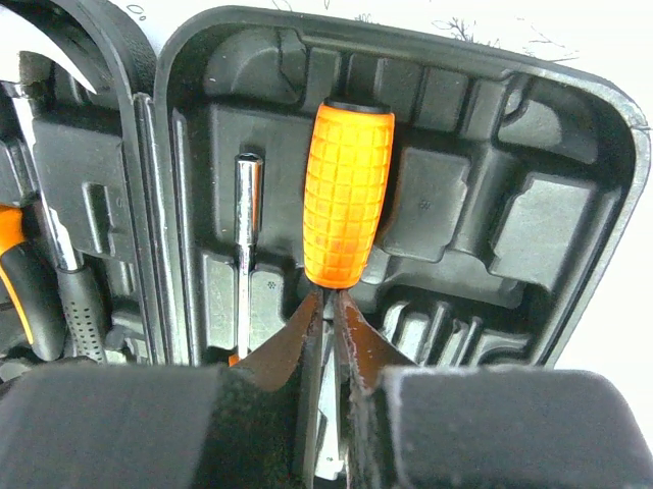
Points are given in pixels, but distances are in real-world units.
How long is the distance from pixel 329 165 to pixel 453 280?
0.075 metres

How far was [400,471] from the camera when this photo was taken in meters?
0.029

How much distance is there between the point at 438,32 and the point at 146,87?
0.095 meters

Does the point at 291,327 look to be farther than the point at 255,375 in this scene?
Yes

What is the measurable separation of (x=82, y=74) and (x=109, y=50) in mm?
20

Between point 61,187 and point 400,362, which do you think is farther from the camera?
point 61,187

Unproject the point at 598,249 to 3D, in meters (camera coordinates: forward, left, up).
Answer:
(0.121, -0.082, 0.000)

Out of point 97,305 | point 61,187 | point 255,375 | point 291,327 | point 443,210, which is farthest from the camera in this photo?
point 97,305

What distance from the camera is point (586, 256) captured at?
12.4 cm

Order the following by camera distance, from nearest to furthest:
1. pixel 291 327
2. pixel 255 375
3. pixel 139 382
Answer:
1. pixel 139 382
2. pixel 255 375
3. pixel 291 327

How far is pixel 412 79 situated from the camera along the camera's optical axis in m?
0.128

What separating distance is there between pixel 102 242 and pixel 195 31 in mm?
99

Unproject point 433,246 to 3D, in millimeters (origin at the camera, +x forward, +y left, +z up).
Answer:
(137, -35, 1)

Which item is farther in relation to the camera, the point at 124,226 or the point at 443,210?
the point at 124,226

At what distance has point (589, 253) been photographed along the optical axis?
0.123 meters

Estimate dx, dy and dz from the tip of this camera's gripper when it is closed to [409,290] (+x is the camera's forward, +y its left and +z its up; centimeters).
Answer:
(1.6, -3.4, 0.1)

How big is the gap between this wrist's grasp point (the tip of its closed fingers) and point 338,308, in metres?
0.027

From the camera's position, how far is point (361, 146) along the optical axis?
0.389 ft

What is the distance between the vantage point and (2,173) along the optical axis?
0.500 feet

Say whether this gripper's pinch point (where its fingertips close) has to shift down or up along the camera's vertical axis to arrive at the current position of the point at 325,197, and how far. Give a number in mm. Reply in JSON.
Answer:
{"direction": "up", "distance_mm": 35}

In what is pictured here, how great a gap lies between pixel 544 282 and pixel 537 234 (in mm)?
20

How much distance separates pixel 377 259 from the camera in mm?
154

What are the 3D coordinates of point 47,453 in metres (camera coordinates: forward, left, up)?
(0.030, 0.021, -0.015)

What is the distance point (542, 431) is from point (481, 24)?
0.128m

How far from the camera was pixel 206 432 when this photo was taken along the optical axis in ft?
0.100

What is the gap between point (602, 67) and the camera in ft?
0.399

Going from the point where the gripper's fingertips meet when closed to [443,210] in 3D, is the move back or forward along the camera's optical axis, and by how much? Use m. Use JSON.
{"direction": "back", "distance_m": 0.019}
